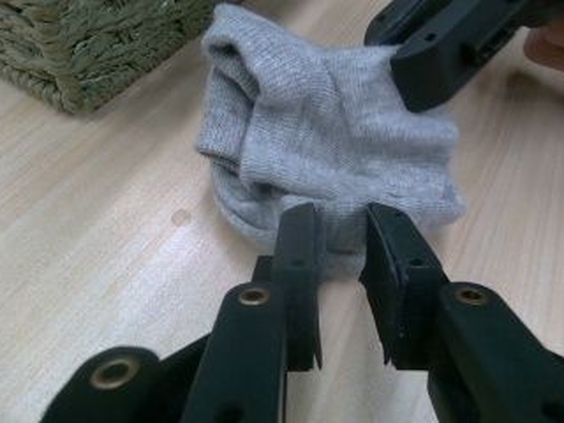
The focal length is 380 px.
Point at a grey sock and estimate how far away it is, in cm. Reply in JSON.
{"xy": [314, 136], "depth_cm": 10.8}
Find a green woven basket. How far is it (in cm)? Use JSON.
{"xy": [73, 48], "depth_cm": 11.6}
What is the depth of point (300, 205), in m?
0.096
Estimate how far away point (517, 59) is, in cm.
22.7
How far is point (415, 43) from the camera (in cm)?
10.5
